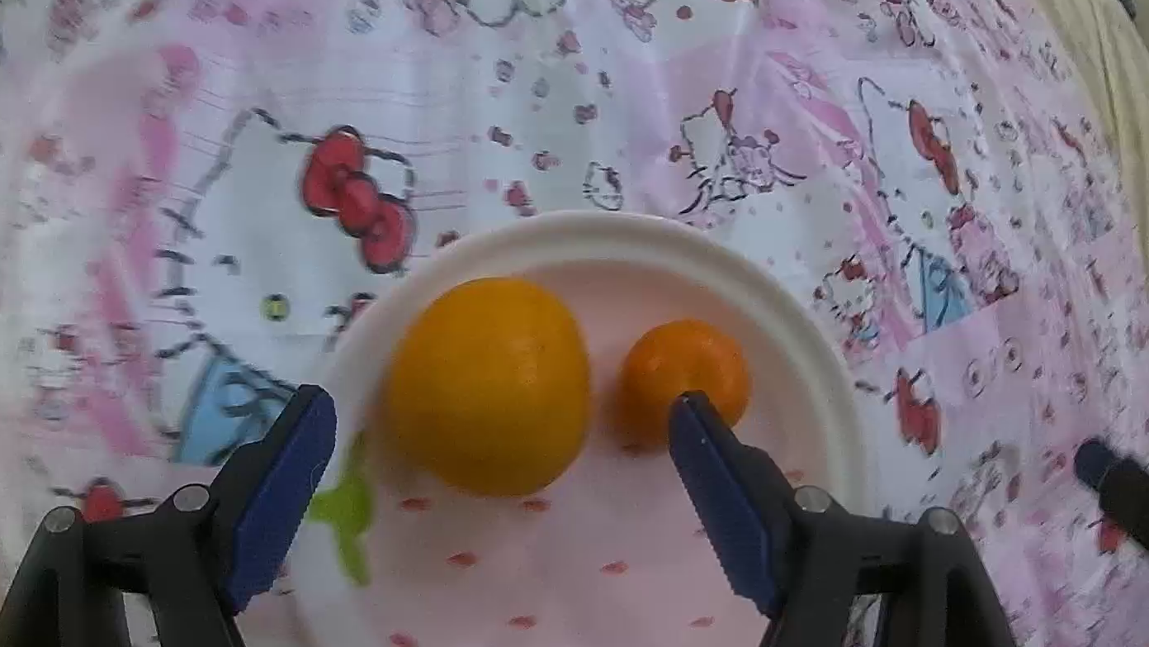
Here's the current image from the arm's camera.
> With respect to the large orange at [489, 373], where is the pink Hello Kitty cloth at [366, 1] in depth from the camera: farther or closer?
farther
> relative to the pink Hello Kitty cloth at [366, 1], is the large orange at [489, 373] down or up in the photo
down
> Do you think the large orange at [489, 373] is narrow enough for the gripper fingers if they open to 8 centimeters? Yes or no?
Yes.
